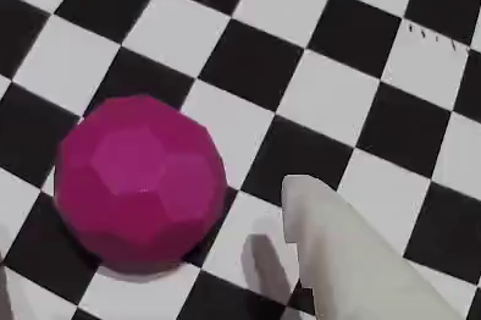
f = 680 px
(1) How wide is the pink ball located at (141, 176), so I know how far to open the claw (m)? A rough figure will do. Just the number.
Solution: 0.03
